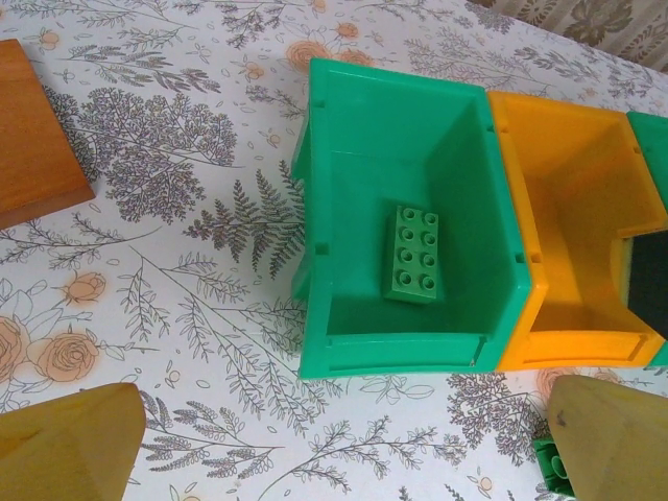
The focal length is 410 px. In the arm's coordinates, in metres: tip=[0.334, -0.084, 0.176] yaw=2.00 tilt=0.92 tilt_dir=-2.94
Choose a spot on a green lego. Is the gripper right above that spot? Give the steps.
Green lego: pixel (411, 266)
Spot straight below the gripper: (267, 424)
Gap right in the picture ≈ 0.087 m
Gap up in the picture ≈ 0.096 m
Picture right, in the arm's axes = (cos(yaw), sin(yaw)) = (cos(2.00), sin(2.00)) = (-0.416, 0.909)
Picture up, in the arm's axes = (-sin(yaw), cos(yaw)) = (-0.909, -0.416)
Move = gap right × picture right + gap up × picture up = 0.087 × (-0.416, 0.909) + 0.096 × (-0.909, -0.416) = (-0.123, 0.039) m
New position = tip + move = (0.334, -0.084) + (-0.123, 0.039) = (0.211, -0.045) m
Distance to move = √((-0.123)² + 0.039²) = 0.129 m
Lined up (within 0.02 m)? 0.129 ≥ 0.02, so no
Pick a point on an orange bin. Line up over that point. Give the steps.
Orange bin: pixel (582, 190)
Spot straight below the gripper: (267, 424)
Gap right in the picture ≈ 0.240 m
Gap up in the picture ≈ 0.172 m
Picture right, in the arm's axes = (cos(yaw), sin(yaw)) = (cos(2.00), sin(2.00)) = (-0.416, 0.909)
Picture up, in the arm's axes = (-sin(yaw), cos(yaw)) = (-0.909, -0.416)
Move = gap right × picture right + gap up × picture up = 0.240 × (-0.416, 0.909) + 0.172 × (-0.909, -0.416) = (-0.256, 0.147) m
New position = tip + move = (0.334, -0.084) + (-0.256, 0.147) = (0.078, 0.063) m
Distance to move = √((-0.256)² + 0.147²) = 0.295 m
Already lined up (within 0.02 m)? 0.295 ≥ 0.02, so no
